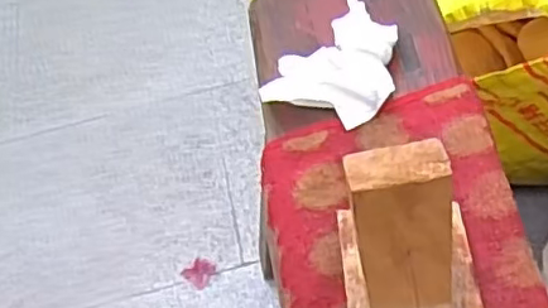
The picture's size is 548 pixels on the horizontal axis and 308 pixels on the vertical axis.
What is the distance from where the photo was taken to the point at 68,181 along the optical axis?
105.7 centimetres

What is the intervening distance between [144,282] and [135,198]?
132 mm

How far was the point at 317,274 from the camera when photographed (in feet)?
1.390

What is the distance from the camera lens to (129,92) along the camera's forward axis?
3.704ft

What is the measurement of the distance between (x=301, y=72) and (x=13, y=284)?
0.651m

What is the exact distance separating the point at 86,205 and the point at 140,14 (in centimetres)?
37.0

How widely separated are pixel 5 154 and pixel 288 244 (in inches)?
30.26

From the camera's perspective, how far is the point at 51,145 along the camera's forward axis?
1.099m

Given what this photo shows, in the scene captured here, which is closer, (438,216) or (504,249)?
(438,216)

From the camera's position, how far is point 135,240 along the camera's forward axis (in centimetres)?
97.5

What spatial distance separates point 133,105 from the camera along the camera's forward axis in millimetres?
1112

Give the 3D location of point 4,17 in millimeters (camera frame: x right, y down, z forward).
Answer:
(-451, -233, 1263)

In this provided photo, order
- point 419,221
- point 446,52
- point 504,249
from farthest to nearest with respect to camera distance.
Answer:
point 446,52 > point 504,249 > point 419,221

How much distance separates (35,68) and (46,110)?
8.4cm

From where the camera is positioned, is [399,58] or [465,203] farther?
[399,58]

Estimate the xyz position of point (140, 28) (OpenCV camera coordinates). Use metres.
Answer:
(-0.217, -0.208, 1.211)

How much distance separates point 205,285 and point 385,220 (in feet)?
2.102

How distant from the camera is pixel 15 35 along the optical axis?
4.033ft

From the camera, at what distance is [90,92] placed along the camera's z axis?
1.137 m

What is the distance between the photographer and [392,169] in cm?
29.3

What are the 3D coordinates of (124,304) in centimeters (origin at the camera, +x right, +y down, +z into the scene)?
(-18.2, 18.6, 92.4)

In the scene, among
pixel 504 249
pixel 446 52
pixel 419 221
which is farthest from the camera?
pixel 446 52
